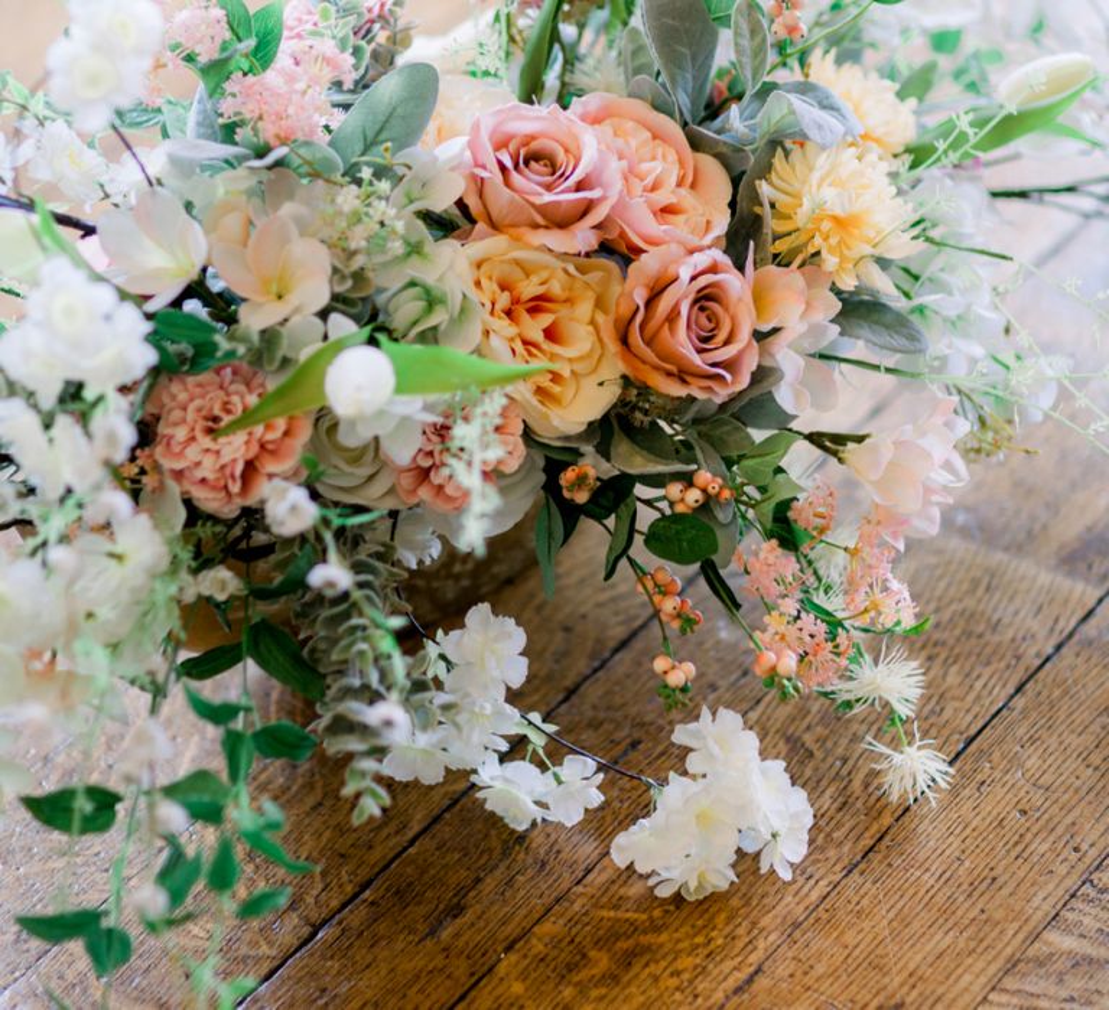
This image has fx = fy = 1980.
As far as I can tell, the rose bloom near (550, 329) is 860 millimeters from the camera.
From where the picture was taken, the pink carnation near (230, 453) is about 788 millimeters away.
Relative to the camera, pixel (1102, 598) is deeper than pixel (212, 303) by 188 millimeters.
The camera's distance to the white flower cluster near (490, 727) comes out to 862 millimeters.
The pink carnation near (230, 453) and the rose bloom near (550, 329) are 156 millimeters apart.
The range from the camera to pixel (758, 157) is 898 millimeters.
